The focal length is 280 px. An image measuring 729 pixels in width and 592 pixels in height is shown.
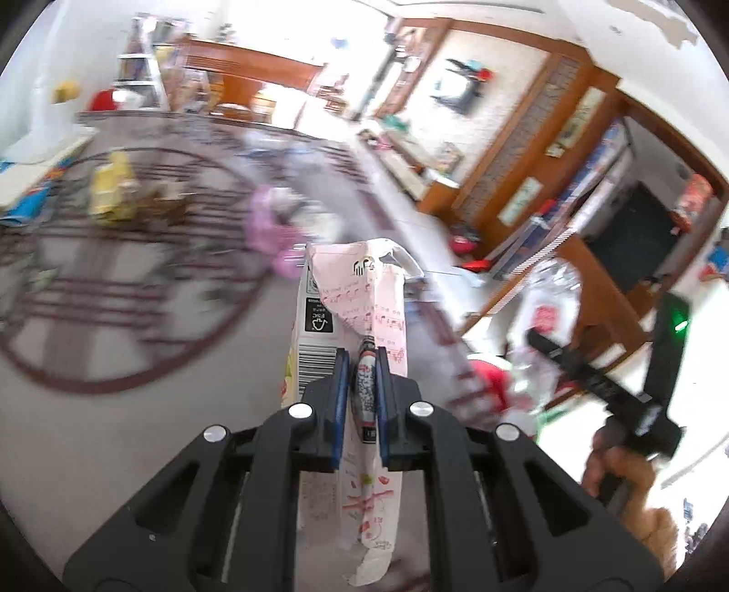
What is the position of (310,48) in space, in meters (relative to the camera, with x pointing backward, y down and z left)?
(-3.479, -4.074, 0.889)

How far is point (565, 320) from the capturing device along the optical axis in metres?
0.203

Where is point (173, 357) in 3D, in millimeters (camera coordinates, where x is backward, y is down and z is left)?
(-188, 59, 156)

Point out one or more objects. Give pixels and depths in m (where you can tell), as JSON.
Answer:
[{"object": "brown box", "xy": [160, 210], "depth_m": 0.276}, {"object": "pink wrapper", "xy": [274, 228], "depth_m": 0.299}, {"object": "patterned table", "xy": [91, 433]}, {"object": "yellow packet", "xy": [110, 191]}]

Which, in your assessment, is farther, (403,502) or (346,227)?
(346,227)

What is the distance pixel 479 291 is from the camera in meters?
2.147

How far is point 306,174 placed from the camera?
1.646ft

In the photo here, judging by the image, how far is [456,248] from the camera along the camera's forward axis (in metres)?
2.341

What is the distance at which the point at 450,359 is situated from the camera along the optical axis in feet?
1.088

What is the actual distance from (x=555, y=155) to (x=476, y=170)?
846mm

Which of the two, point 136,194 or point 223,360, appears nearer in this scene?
point 223,360

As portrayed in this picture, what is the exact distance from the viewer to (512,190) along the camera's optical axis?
214.2cm

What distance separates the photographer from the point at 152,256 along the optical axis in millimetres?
236

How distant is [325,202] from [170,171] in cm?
26.8

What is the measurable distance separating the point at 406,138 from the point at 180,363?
3.684m

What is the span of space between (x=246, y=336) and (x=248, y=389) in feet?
0.167

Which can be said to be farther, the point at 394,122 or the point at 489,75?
the point at 394,122

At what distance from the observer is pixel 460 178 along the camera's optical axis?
2641mm
